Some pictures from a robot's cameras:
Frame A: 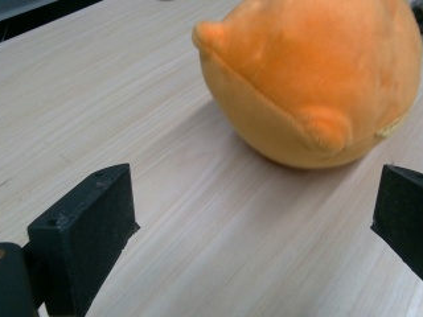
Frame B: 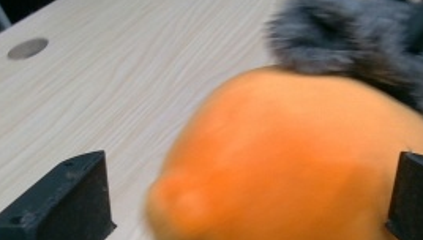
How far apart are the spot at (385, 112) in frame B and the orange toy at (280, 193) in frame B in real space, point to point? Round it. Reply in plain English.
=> As the crow flies, the spot at (385, 112) in frame B to the orange toy at (280, 193) in frame B is 5 cm.
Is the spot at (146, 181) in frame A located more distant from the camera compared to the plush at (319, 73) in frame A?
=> yep
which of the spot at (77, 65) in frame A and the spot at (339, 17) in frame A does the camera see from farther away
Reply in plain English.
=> Of the spot at (77, 65) in frame A and the spot at (339, 17) in frame A, the one with the larger depth is the spot at (77, 65) in frame A.
